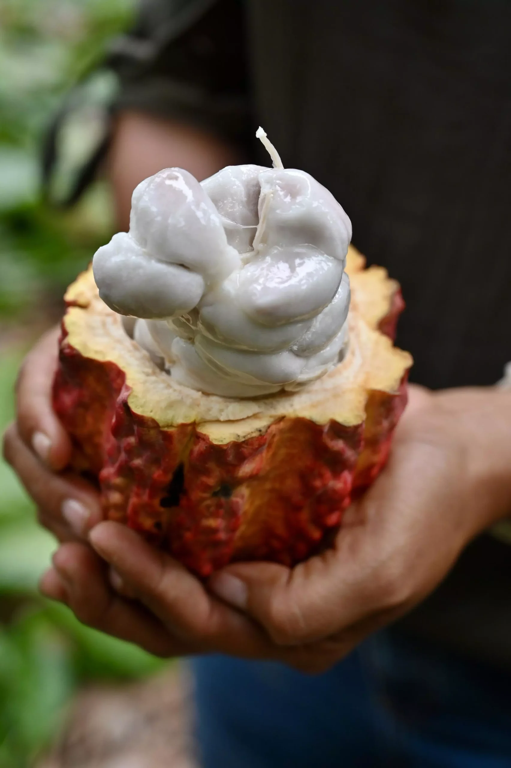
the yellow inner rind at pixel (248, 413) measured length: 9.8 cm
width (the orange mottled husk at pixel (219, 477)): 9.8 cm
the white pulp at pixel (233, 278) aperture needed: 6.3 cm
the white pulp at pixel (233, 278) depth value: 28.6 cm
